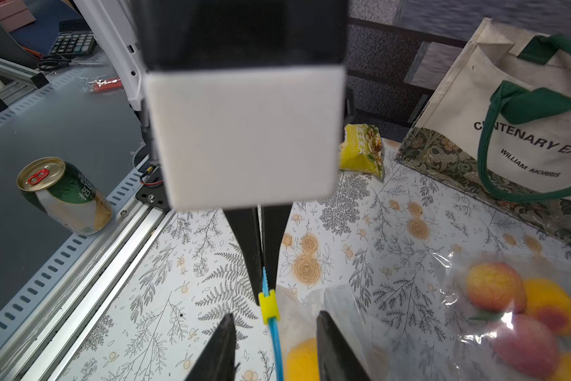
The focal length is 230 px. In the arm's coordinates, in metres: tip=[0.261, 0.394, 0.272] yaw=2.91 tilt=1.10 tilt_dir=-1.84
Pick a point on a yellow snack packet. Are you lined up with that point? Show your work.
Yellow snack packet: pixel (361, 149)
Going straight down, the gripper lands at: (260, 360)
Error right in the picture ≈ 0.187 m
Error up in the picture ≈ 0.325 m
Picture right, in the arm's axes = (cos(yaw), sin(yaw)) = (cos(2.91), sin(2.91)) = (-0.973, 0.230)
Picture up, in the arm's axes = (-sin(yaw), cos(yaw)) = (-0.230, -0.973)
Move = error right * picture right + error up * picture up = 0.187 * (-0.973, 0.230) + 0.325 * (-0.230, -0.973) = (-0.257, -0.273) m
New position = tip + move = (0.261, 0.394) + (-0.257, -0.273) = (0.004, 0.121) m
Length of the move = sqrt((-0.257)^2 + (-0.273)^2) = 0.375 m
Lined up (within 0.02 m)? 0.375 >= 0.02, so no
